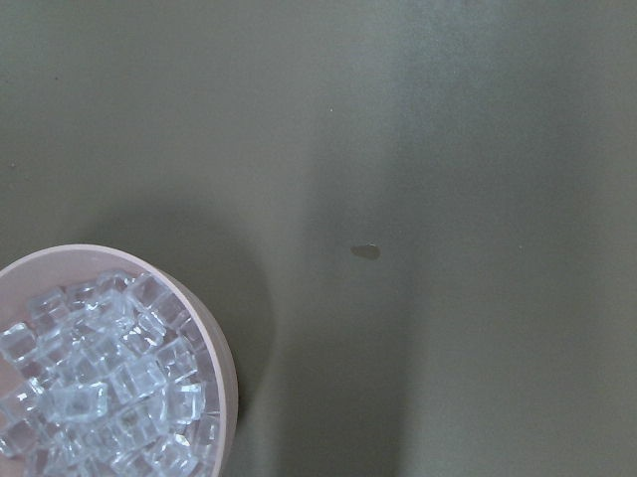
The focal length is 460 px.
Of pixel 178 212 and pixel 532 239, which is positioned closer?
pixel 532 239

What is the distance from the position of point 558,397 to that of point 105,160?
0.403 metres

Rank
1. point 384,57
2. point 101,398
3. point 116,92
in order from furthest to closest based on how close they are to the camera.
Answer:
point 116,92, point 384,57, point 101,398

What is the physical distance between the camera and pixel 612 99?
12.98 inches

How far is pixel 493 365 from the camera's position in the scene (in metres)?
0.322

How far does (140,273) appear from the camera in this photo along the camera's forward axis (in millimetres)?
320

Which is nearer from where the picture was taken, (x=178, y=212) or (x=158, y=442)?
(x=158, y=442)

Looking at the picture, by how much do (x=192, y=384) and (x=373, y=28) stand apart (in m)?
0.303

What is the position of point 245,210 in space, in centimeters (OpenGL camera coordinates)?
(-6.0, 2.2, -37.2)

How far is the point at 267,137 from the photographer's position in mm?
376

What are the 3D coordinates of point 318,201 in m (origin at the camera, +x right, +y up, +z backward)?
(-0.001, 0.028, -0.361)

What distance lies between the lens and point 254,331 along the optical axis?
0.358m

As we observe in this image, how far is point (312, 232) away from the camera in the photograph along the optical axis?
14.14 inches

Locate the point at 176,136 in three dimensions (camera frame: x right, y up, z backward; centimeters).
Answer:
(-12.2, 8.6, -39.2)

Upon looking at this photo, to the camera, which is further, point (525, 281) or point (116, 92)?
point (116, 92)

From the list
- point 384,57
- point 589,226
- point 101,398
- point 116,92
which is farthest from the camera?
point 116,92

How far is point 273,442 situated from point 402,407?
100 mm

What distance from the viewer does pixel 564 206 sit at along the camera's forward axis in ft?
1.072

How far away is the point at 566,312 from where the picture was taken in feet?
1.042

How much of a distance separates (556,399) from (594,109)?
0.680 feet

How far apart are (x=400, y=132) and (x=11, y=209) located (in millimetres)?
351

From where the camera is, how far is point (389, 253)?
0.346 meters

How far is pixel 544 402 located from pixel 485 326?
0.063m
